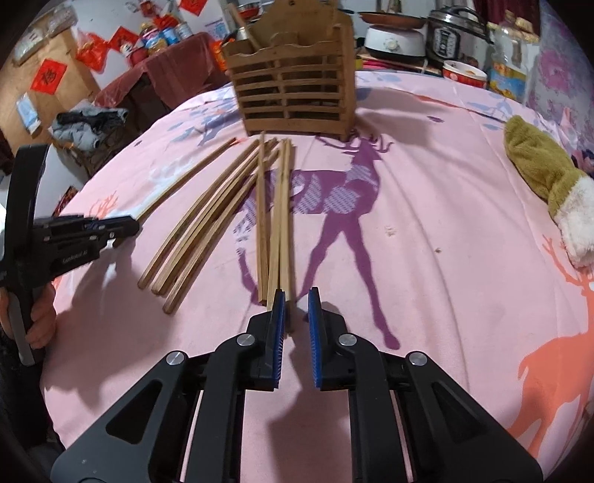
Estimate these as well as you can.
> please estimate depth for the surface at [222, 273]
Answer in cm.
15 cm
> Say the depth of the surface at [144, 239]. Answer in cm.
19 cm
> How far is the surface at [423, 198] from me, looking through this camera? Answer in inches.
6 in
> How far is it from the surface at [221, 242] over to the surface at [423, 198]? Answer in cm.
16 cm
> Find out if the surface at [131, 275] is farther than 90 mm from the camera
yes
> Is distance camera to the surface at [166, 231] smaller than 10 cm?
no
